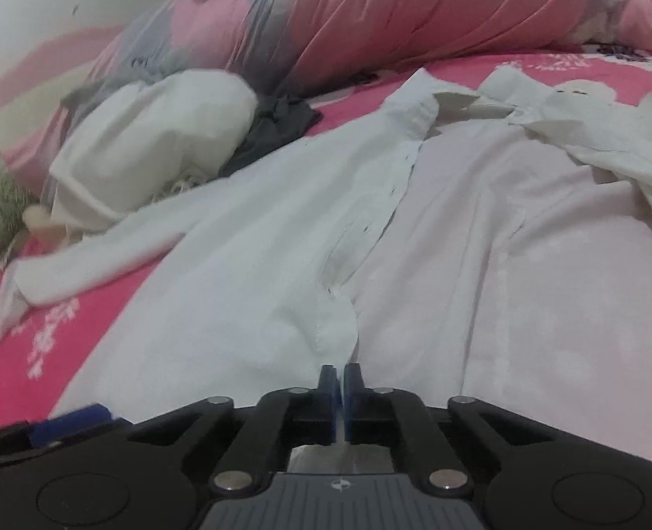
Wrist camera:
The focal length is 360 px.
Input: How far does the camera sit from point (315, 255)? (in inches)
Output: 9.4
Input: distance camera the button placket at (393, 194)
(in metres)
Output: 0.276
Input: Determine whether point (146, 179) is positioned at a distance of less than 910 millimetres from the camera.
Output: yes
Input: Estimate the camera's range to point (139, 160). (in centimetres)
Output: 39.6
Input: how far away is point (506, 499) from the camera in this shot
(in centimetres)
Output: 4.7
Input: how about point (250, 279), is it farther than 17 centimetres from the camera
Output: yes
